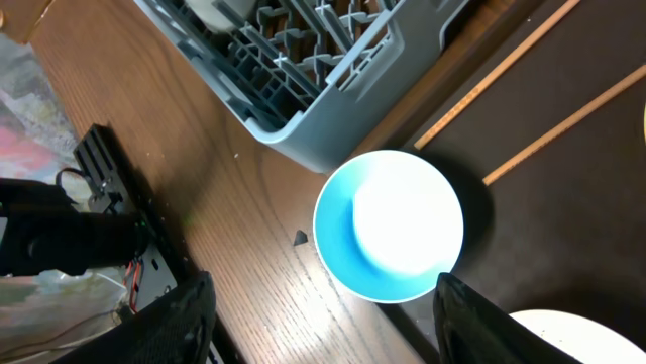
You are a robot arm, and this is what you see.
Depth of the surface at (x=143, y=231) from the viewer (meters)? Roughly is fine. About 0.39 m.
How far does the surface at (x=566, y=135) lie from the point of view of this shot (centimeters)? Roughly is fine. It's roughly 26 cm from the lens.
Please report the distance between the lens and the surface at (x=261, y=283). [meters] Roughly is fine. About 0.35 m.
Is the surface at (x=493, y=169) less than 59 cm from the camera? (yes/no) Yes.
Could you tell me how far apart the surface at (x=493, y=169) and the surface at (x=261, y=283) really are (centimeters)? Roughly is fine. Somewhere around 25 cm.
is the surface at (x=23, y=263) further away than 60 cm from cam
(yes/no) No.
